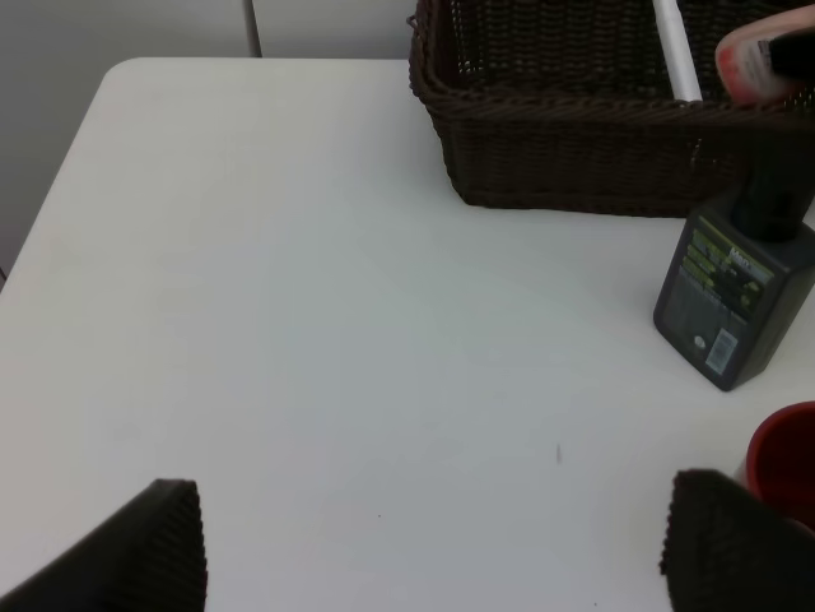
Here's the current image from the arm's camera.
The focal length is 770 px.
Query: In a 1x2 grid whose cells are indexed by increasing x, which cell contains the bottle near (740, 279), column 0 or column 1?
1. column 1
2. column 0
Result: 1
Query: Compared with the red round cup near (777, 472), does the bottle near (740, 279) have more room between it and the photo's bottom edge?
1. yes
2. no
Result: 1
Query: Moving your eyes downward from the top of the picture, which do you hit first: the bottle near (740, 279) or the red round cup near (777, 472)?
1. the red round cup
2. the bottle
Result: 2
